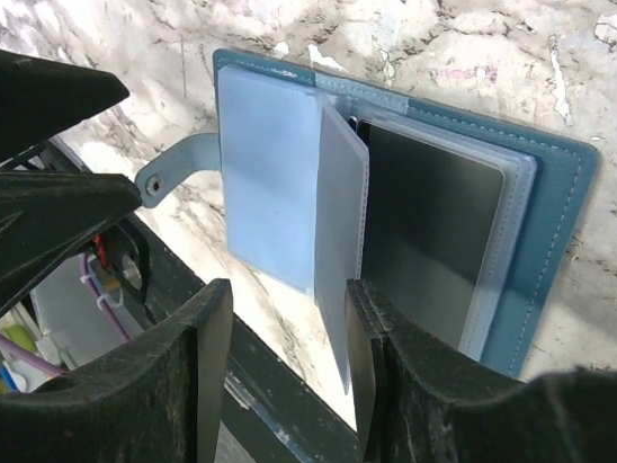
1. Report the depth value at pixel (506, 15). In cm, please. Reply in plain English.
The distance from the camera to pixel (506, 15) is 13.0 cm.
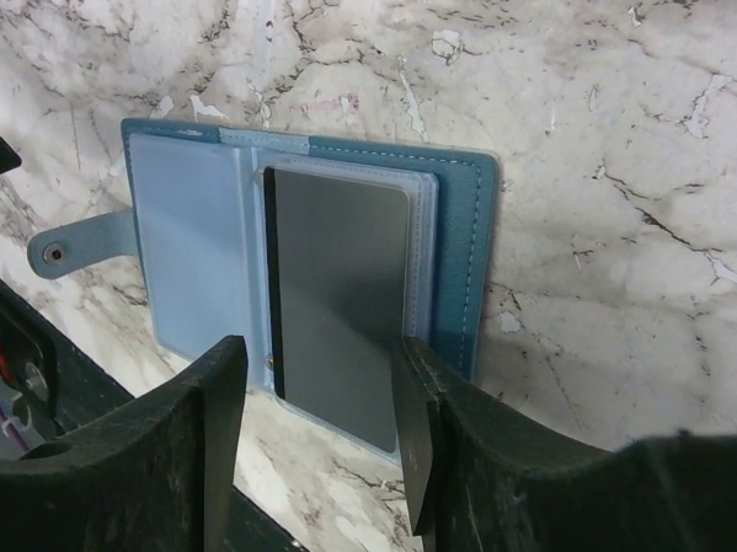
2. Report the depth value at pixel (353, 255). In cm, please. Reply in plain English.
The distance from the camera to pixel (353, 255) is 15.6 cm.
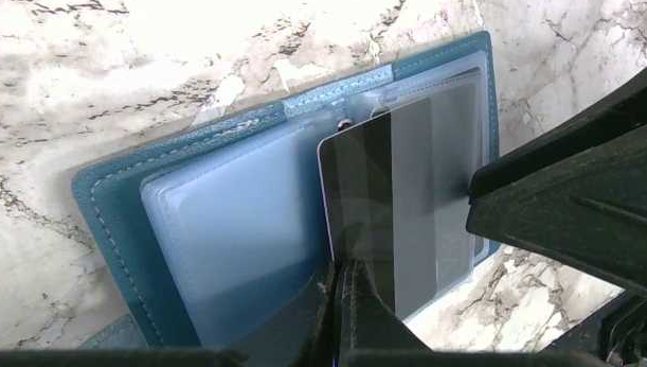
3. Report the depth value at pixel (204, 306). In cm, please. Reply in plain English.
The distance from the camera to pixel (204, 306) is 12.6 cm.
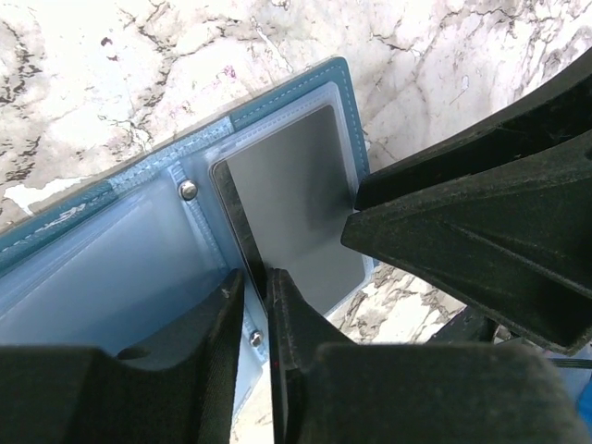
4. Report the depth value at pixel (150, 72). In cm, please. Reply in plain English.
The distance from the camera to pixel (150, 72) is 11.4 cm.
